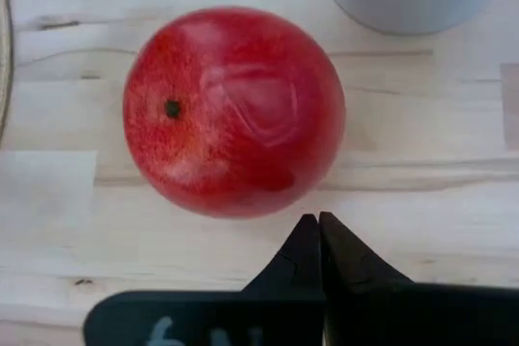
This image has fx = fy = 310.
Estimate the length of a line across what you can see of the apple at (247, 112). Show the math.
Actual size ≈ 7.7 cm
Edge pixels: (123, 112), (344, 112)
Apparent size = 344 - 123 = 221 px
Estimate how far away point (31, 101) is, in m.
0.192
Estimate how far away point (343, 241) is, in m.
0.083
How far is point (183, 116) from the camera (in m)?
0.095
